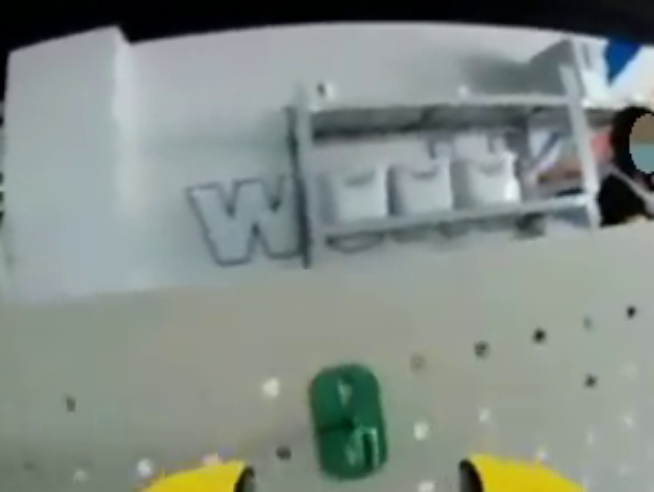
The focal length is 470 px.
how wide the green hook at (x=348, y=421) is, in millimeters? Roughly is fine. Approximately 25 mm.
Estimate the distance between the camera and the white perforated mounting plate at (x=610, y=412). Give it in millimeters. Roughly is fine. Approximately 179 mm.
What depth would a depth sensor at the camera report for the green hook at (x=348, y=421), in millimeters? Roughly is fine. Approximately 158 mm.
